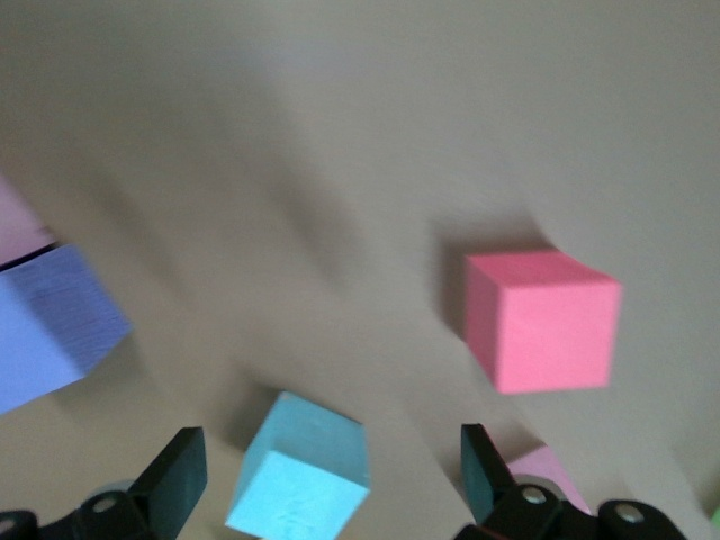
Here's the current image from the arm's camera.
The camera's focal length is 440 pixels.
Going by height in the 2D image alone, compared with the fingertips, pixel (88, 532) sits lower.
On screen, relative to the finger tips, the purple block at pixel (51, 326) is higher.
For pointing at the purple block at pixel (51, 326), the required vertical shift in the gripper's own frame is up.
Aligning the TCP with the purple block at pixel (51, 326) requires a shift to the left.
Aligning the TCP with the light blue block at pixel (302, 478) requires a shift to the left.
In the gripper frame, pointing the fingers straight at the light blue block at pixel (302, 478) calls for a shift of 2.2 cm to the left and 6.4 cm down.
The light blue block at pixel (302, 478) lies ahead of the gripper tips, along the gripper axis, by 7.0 cm.
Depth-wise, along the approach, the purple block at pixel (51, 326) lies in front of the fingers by 4.9 cm.
